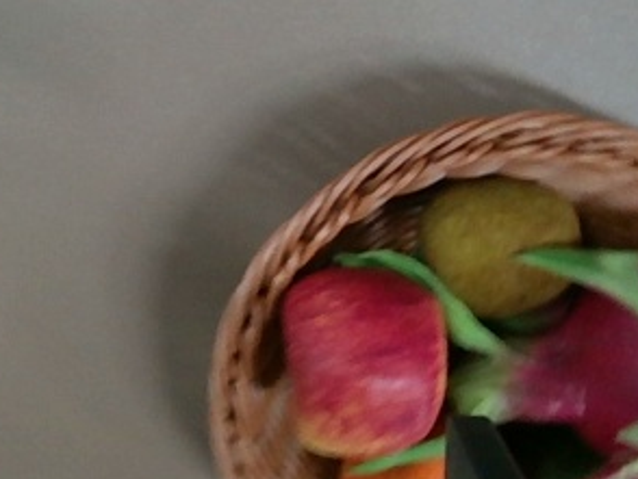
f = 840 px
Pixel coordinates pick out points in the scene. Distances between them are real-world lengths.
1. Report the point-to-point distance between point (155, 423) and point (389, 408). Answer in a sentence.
The straight-line distance between point (155, 423) and point (389, 408) is 15.6 cm.
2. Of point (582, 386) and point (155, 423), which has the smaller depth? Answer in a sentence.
Of point (582, 386) and point (155, 423), the one in front from the camera's view is point (582, 386).
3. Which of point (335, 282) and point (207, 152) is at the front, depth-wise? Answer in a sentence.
Comparing point (335, 282) and point (207, 152), the smaller distance from the camera belongs to point (335, 282).
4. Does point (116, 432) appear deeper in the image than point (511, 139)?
Yes.
